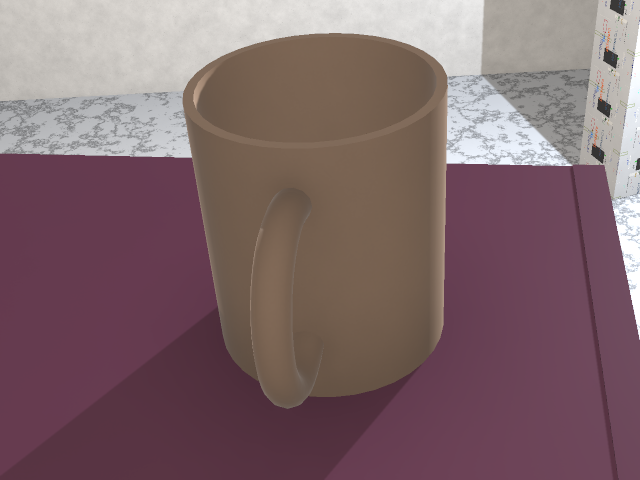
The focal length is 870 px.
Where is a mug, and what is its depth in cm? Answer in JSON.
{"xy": [342, 198], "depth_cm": 22.1}
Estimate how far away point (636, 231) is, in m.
2.603
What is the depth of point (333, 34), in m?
0.271
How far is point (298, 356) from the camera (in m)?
0.239
